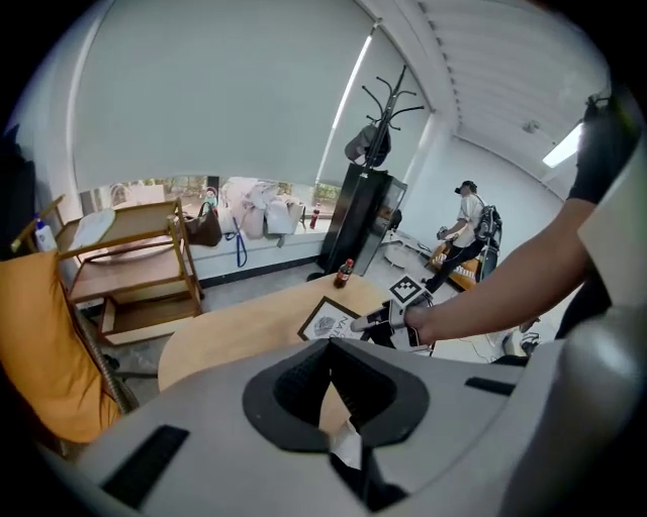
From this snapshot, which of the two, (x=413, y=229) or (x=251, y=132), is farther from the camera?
(x=413, y=229)

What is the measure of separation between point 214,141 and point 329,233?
1126 millimetres

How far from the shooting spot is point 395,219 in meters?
2.23

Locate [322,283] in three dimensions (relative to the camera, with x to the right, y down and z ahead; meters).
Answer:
(-0.019, 0.114, 0.742)

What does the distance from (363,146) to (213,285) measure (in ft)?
4.62

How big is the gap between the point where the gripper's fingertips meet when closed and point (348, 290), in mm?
665

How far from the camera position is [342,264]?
4.516ft

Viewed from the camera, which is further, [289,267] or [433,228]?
[433,228]

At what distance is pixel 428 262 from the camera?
2569mm

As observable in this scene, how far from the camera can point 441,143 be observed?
192.3 cm

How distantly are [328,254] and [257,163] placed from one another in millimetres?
987

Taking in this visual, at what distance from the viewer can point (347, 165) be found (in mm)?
1373

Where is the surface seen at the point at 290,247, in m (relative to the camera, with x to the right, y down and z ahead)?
(-0.311, -0.105, 1.290)

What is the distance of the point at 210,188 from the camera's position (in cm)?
78.5

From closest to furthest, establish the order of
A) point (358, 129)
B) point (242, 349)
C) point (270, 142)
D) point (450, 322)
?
point (450, 322), point (242, 349), point (270, 142), point (358, 129)

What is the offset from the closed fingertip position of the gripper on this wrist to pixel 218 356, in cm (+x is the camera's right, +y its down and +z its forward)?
(-31.4, 22.2, 22.6)

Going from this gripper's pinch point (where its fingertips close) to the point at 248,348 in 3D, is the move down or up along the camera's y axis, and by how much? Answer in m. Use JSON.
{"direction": "down", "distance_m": 0.213}

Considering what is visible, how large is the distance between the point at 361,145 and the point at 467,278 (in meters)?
2.73

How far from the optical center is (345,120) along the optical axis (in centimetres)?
103.7

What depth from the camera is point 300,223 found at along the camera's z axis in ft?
4.53

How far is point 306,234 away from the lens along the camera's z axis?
1.32 m

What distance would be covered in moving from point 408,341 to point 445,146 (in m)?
3.51

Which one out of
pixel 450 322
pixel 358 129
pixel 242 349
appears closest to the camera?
pixel 450 322

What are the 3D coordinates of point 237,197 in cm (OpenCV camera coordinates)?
(-60.0, -42.1, 89.5)

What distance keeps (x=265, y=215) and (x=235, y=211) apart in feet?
0.67

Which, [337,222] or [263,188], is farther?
[337,222]

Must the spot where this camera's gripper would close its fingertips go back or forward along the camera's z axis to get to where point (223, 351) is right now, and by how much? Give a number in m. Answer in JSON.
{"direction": "forward", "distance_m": 0.244}
